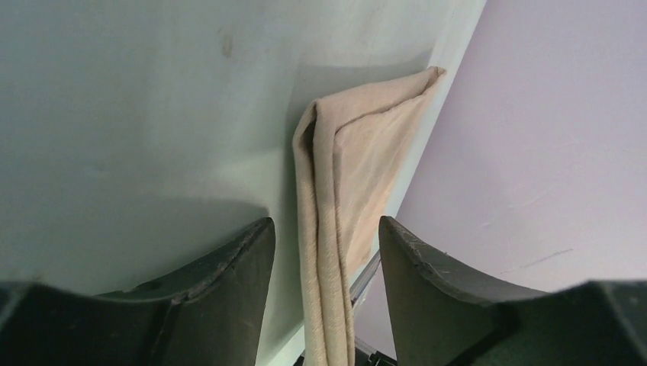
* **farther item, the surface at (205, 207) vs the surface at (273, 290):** surface at (273, 290)
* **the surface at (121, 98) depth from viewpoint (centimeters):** 7
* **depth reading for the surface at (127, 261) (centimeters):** 8
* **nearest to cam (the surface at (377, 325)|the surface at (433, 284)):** surface at (433, 284)
